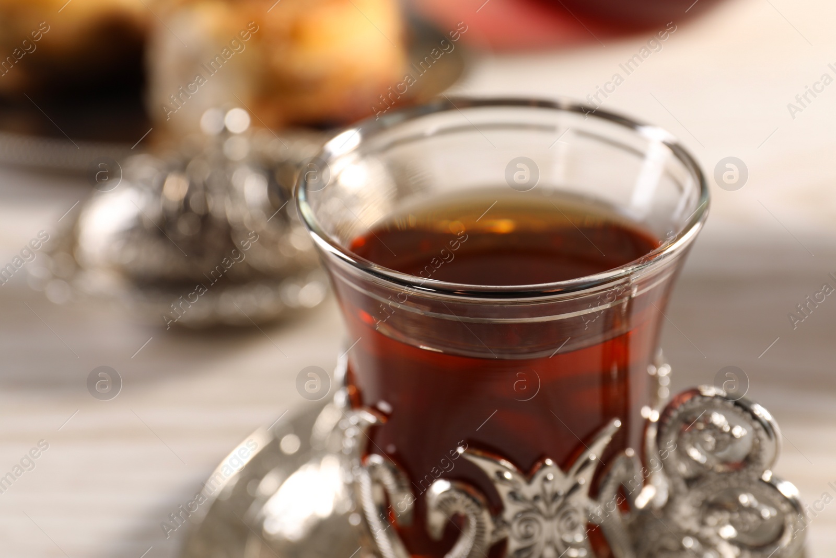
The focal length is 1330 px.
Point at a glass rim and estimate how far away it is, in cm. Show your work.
Position in the image: (507, 289)
Endpoints: (296, 199), (707, 202)
Size in pixels = √((707 - 296)² + (202 - 199)²) = 411 px
Physical size ≈ 6.0 cm
Distance = focal length × physical size / size in pixels = 1330 × 6.0 / 411 = 19.4 cm
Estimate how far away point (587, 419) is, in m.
0.201
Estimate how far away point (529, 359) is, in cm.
19.2
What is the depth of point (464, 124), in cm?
22.6
